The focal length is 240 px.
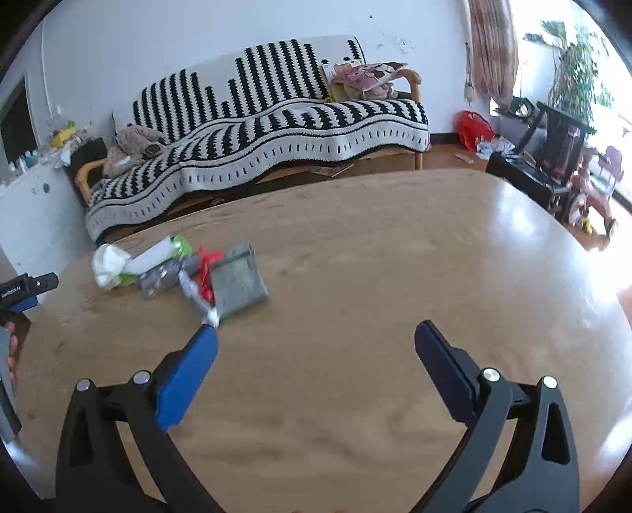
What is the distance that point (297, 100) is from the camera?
1141mm

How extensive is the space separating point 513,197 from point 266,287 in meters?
0.435

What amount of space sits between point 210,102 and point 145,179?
24.96 inches

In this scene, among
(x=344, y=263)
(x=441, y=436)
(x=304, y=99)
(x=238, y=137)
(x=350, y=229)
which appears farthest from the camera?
(x=304, y=99)

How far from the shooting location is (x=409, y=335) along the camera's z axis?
19.3 centimetres

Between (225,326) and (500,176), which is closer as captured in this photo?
(225,326)

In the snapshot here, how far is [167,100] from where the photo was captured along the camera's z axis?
0.983 metres

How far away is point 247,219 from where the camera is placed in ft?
1.212

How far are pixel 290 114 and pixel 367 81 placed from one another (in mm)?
419

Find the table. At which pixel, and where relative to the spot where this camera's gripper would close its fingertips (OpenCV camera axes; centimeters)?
(395, 257), offset (8.7, -3.9, 13.4)

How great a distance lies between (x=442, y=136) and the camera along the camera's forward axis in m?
1.735

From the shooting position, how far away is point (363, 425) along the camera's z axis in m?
0.145

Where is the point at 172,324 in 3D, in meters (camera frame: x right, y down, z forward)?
(-0.166, 0.076, 0.236)

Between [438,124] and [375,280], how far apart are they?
2086 millimetres

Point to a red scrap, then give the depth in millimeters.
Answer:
(205, 279), 264 millimeters

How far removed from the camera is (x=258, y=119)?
90.2 cm

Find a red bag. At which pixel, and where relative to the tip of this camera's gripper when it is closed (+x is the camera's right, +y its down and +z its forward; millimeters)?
(472, 128), offset (1343, -1164, 1428)

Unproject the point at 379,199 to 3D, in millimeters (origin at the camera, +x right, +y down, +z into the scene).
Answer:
(95, -92, 357)

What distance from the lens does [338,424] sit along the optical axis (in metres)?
0.149

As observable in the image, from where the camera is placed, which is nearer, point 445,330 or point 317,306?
point 445,330

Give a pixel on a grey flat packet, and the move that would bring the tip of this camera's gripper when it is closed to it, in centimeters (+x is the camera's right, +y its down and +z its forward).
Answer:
[239, 282], offset (-8.5, -1.1, 12.4)

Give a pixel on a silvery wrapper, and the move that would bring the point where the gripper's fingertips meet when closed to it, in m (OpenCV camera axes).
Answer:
(166,278), offset (-0.206, -0.009, 0.155)
